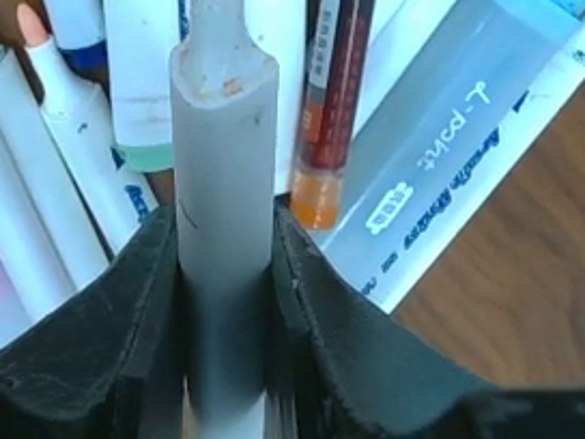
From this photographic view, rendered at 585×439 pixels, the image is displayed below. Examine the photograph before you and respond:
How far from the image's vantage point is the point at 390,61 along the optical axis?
0.538 feet

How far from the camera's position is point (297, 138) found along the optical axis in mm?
162

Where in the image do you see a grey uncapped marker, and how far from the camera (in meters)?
(220,218), 0.105 meters

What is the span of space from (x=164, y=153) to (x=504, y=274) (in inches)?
3.85

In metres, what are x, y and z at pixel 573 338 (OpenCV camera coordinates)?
(0.073, 0.031, 0.233)

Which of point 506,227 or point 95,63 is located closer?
point 95,63

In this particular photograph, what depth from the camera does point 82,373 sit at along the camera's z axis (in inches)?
3.06

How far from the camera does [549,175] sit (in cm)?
20.0

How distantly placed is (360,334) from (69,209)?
86mm

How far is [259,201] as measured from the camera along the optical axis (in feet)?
0.35

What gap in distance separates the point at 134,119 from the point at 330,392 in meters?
0.09

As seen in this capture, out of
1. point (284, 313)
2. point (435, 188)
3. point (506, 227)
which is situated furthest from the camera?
point (506, 227)

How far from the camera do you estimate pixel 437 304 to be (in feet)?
0.70

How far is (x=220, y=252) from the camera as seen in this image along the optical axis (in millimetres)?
109

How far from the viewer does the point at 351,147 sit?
6.78 inches

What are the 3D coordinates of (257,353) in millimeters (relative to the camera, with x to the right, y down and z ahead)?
(-5, 19, 124)

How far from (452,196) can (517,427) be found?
0.15 meters

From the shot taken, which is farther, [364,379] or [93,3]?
[93,3]
